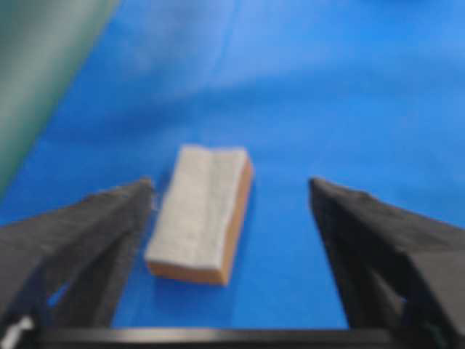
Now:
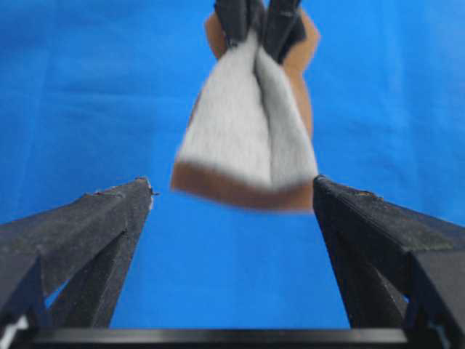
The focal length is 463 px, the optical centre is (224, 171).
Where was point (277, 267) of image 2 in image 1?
hidden
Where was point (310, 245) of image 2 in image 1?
hidden
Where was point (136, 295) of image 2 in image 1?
[255, 318]
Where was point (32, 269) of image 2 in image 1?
on the gripper
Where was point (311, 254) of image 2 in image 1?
hidden
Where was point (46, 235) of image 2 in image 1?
on the gripper
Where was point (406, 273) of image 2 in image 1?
on the gripper
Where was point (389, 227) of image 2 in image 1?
on the gripper
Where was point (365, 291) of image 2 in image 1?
on the gripper
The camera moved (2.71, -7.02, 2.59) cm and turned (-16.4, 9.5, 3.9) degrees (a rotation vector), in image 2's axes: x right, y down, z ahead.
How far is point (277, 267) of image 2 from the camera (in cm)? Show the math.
In image 1: hidden, so can't triangulate
Estimated depth ≈ 28.8 cm
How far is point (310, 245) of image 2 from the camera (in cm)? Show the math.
In image 1: hidden, so can't triangulate
Estimated depth ≈ 29.2 cm
